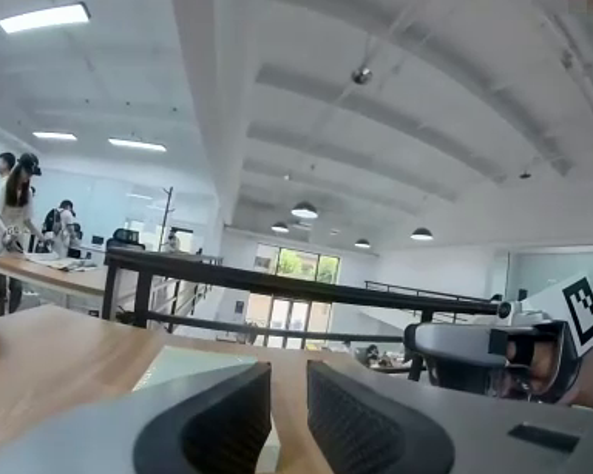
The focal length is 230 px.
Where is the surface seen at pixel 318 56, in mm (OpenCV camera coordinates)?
(306, -2482, 2758)

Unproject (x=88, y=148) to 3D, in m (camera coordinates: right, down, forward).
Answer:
(-5.116, -2.233, 4.472)

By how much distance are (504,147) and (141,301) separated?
565.9 centimetres

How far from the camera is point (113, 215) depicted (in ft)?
15.432

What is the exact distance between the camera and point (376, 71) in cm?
281.5

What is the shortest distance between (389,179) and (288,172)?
8.499ft

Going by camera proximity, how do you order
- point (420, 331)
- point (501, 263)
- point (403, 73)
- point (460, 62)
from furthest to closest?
point (501, 263)
point (403, 73)
point (460, 62)
point (420, 331)

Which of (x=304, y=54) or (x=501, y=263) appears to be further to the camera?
(x=501, y=263)

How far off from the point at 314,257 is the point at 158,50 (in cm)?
569.6

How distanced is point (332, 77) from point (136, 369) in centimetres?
392.1

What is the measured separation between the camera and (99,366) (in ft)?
1.346

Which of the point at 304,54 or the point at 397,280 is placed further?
the point at 397,280

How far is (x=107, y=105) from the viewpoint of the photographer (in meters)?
3.871

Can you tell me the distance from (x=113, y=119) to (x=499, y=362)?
21.702 feet

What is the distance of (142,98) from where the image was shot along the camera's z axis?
12.262 ft

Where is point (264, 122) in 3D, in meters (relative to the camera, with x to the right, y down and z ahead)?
(-0.637, -2.323, 4.461)

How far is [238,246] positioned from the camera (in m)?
6.670

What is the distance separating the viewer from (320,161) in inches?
208.21

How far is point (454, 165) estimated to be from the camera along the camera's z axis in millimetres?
4523

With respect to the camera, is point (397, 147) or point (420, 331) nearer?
point (420, 331)

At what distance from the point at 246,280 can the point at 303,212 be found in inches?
150.71

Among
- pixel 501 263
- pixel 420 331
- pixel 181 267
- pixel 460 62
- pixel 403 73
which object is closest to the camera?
pixel 420 331

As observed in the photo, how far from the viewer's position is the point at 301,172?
5965 millimetres
